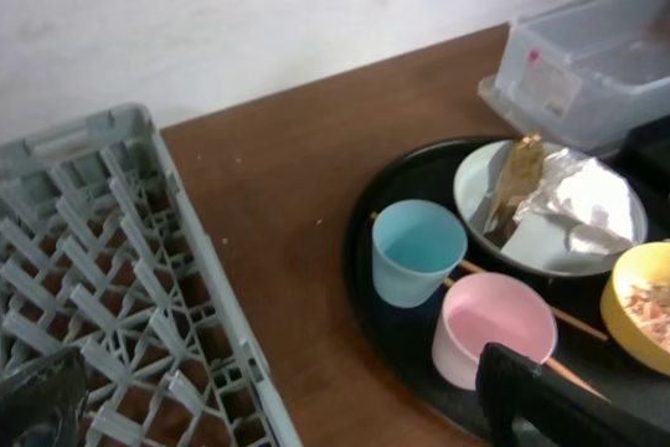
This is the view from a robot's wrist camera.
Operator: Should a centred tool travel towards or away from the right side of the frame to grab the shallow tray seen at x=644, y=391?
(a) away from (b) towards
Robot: (b)
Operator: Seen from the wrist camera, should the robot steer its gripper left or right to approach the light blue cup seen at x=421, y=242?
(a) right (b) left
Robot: (a)
